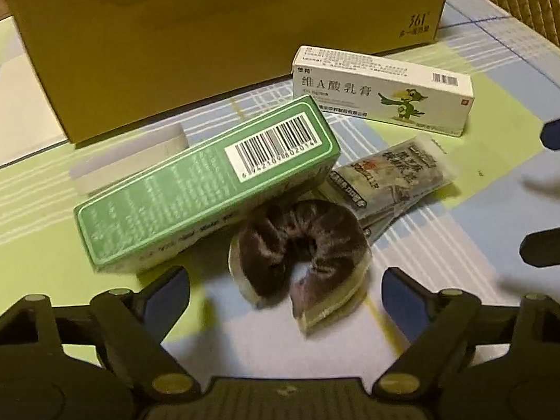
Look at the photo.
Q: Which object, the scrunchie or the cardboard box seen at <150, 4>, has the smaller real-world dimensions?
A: the scrunchie
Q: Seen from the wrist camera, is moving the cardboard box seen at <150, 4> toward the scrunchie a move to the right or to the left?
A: right
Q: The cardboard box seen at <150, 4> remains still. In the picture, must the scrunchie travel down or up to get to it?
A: up
